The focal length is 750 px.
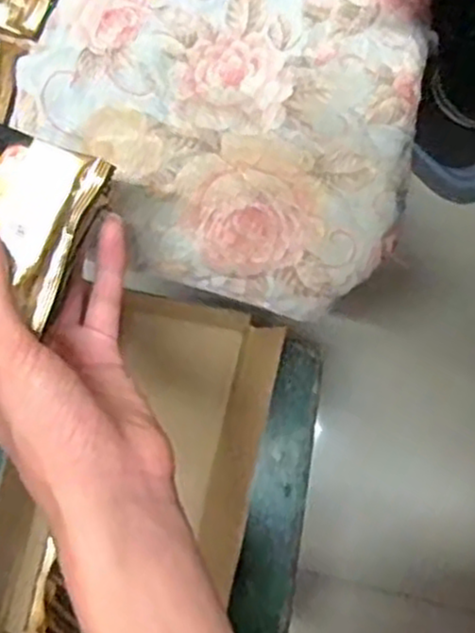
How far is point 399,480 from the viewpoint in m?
0.89

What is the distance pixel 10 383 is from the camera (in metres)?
0.29

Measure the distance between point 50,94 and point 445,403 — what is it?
2.077 feet

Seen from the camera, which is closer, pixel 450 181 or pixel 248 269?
pixel 248 269

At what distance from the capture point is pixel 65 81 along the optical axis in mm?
432

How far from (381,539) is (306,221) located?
1.810 feet

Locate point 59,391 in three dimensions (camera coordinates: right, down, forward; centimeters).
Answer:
(-6.9, 2.8, 30.0)

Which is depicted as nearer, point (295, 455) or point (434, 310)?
point (295, 455)

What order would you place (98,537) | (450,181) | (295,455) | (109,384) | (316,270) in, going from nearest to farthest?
(98,537) < (109,384) < (316,270) < (295,455) < (450,181)

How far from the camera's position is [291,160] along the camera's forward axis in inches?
16.88

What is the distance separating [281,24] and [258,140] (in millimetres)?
77

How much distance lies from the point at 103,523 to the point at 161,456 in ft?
0.13

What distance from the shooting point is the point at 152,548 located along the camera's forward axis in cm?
30.1

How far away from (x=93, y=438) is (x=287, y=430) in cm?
35.7

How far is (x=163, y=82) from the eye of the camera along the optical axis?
17.02 inches

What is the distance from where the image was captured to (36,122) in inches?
16.90

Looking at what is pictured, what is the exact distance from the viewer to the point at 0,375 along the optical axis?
0.29m

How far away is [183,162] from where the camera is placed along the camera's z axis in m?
0.43

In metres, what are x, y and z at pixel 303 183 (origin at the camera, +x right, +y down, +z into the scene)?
(0.039, -0.078, 0.427)

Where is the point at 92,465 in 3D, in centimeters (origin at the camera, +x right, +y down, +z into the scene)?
(-5.6, 5.5, 29.7)

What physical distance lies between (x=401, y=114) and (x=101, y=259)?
20.4cm

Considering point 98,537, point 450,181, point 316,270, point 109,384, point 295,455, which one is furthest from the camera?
point 450,181
